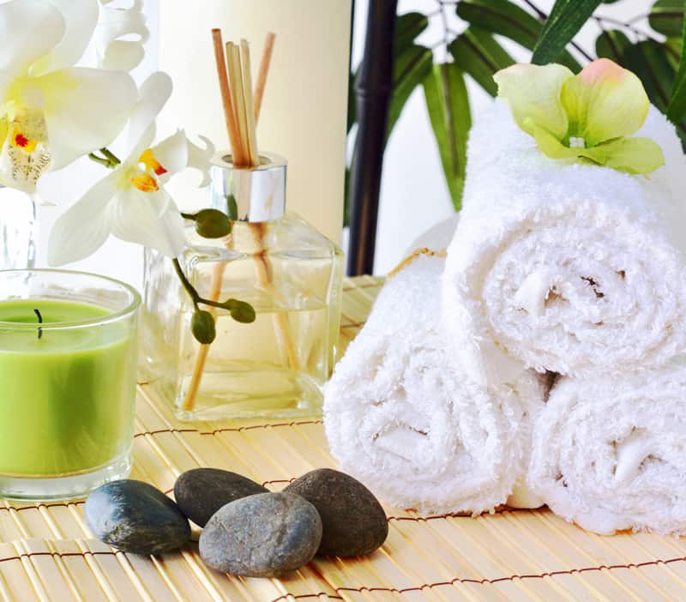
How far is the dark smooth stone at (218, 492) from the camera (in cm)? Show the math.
Edges: (186, 517), (253, 480)
Real size ≈ 3.2 cm
Apparent size = √((253 - 186)² + (517 - 480)²) = 77 px
Focal length ≈ 2580 px
Distance = focal length × real size / apparent size = 2580 × 3.2 / 77 = 107.2 cm
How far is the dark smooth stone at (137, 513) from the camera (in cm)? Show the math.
Edges: (87, 497), (190, 541)
Real size ≈ 4.6 cm
Apparent size = √((190 - 87)² + (541 - 497)²) = 112 px
Distance = focal length × real size / apparent size = 2580 × 4.6 / 112 = 106.0 cm
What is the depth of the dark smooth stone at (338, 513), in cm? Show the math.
Edges: (319, 468), (364, 556)
Real size ≈ 4.2 cm
Apparent size = √((364 - 319)² + (556 - 468)²) = 99 px
Distance = focal length × real size / apparent size = 2580 × 4.2 / 99 = 109.5 cm
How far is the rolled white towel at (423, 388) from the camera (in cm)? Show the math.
Edges: (432, 256), (432, 513)
Real size ≈ 11.1 cm
Apparent size = 513 - 256 = 257 px
Distance = focal length × real size / apparent size = 2580 × 11.1 / 257 = 111.4 cm
